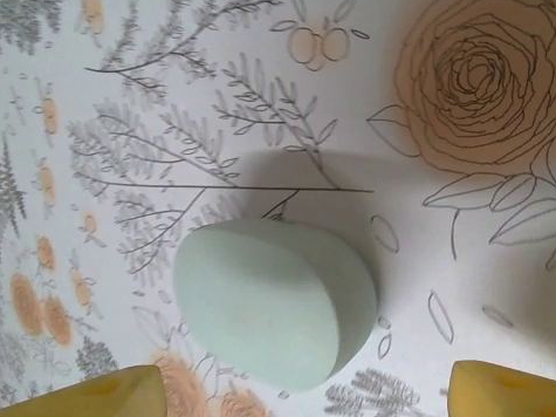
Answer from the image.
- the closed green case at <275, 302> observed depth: 110 mm.
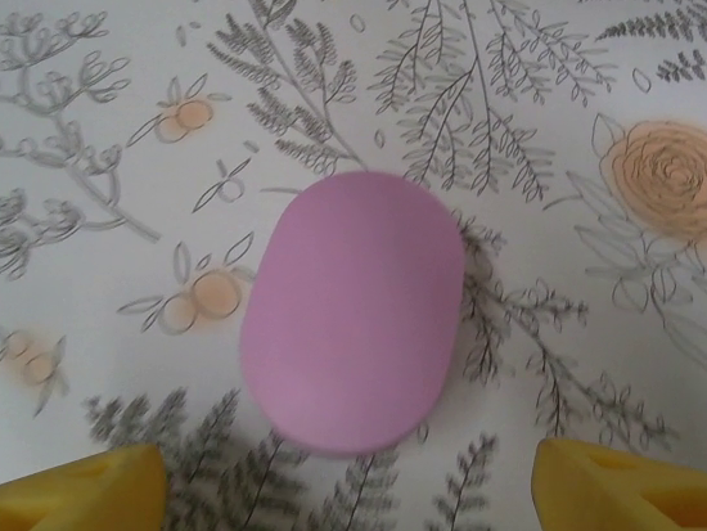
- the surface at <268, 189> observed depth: 136 mm.
